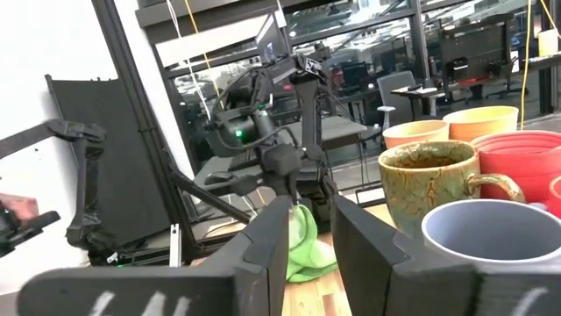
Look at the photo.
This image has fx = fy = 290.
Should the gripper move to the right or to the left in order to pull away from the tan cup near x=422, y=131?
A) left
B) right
A
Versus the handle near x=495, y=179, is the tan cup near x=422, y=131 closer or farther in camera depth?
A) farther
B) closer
A
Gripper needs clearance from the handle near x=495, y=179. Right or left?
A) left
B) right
A
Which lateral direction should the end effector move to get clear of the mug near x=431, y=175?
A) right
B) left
B
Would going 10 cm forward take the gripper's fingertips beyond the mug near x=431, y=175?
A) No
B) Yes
A
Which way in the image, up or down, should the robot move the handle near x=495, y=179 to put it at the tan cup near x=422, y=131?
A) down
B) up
B
